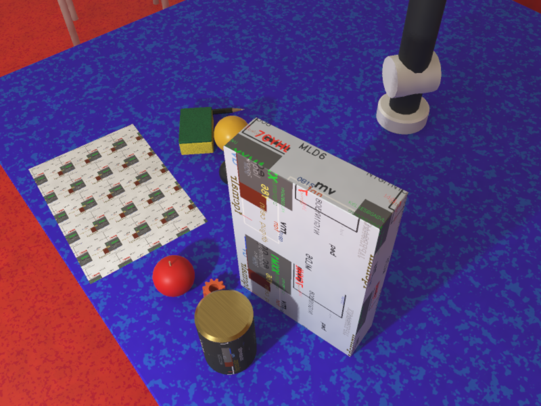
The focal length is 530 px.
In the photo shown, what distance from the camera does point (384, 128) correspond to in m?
1.02

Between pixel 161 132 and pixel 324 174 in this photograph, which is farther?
pixel 161 132

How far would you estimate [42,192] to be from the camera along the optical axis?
93.9cm

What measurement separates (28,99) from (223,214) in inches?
20.77

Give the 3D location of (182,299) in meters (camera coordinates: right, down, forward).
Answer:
(-0.133, 0.145, 0.797)

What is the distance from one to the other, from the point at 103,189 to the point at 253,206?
421mm

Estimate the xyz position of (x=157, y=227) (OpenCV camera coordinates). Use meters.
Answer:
(-0.188, 0.040, 0.884)

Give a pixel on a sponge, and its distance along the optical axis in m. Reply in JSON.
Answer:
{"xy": [196, 130], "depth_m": 0.979}

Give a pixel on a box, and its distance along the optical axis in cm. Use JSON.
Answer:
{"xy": [310, 231], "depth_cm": 58.3}

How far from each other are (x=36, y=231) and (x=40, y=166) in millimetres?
779

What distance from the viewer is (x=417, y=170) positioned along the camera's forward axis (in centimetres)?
95.1

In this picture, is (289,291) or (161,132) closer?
(289,291)

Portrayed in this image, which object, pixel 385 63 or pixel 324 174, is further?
pixel 385 63

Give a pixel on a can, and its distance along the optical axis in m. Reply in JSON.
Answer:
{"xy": [226, 331], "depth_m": 0.644}

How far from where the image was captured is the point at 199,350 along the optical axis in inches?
29.33

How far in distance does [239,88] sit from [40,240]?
91.9 centimetres

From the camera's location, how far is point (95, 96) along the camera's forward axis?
3.622 ft

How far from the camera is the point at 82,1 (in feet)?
8.33

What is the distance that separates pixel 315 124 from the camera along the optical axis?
40.71 inches

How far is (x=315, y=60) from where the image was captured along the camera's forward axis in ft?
3.82
